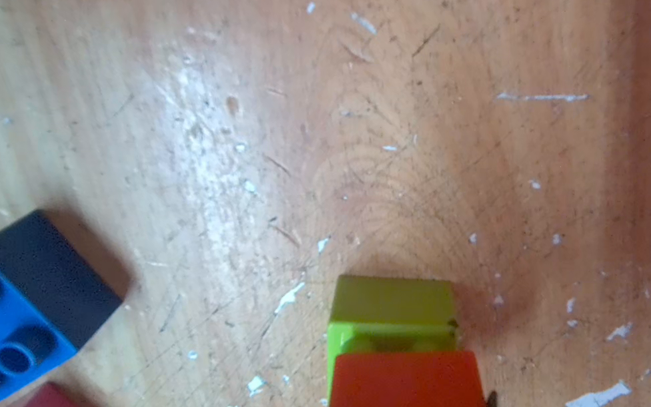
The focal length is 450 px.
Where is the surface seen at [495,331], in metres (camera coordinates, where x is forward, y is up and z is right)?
(0.126, -0.035, 0.050)

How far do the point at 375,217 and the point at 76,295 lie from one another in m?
0.078

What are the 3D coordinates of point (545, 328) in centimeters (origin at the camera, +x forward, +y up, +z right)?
(12.3, -3.4, 6.5)

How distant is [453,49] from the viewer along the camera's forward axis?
0.100 m

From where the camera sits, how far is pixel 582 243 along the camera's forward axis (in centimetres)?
11.2

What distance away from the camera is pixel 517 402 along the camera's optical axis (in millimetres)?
134

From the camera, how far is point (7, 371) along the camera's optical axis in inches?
4.86

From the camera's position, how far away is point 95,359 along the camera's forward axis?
14.9 centimetres

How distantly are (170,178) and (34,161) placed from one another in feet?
0.109

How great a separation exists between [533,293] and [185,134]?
100 millimetres

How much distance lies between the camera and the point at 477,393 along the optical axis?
84 mm

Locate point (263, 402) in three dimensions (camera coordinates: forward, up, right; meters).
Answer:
(0.147, -0.057, -0.017)

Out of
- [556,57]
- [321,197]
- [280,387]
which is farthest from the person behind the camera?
[280,387]

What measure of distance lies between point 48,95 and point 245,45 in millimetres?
49

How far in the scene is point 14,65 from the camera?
0.119 m

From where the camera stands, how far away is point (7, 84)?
0.397 ft

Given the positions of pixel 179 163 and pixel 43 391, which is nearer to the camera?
pixel 179 163

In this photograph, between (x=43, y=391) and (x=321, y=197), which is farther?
(x=43, y=391)

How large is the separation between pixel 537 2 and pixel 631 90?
3.1 centimetres

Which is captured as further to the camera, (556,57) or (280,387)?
(280,387)

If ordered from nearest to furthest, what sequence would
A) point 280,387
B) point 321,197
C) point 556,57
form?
1. point 556,57
2. point 321,197
3. point 280,387

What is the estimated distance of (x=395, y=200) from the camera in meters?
0.116

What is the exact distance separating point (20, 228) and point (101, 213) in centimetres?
1.7
